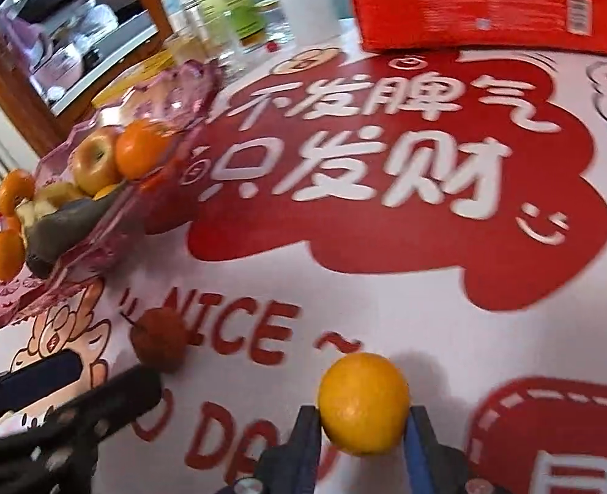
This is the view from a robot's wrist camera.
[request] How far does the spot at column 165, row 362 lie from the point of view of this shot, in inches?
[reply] 6.7 inches
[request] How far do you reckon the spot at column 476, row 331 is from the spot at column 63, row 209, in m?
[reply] 0.241 metres
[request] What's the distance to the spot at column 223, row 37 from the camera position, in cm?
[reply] 43.9 centimetres
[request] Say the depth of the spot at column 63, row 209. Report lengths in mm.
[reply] 203 millimetres
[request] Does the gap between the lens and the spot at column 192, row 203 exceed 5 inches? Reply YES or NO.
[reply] YES
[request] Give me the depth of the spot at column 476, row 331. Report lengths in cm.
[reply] 13.8 centimetres
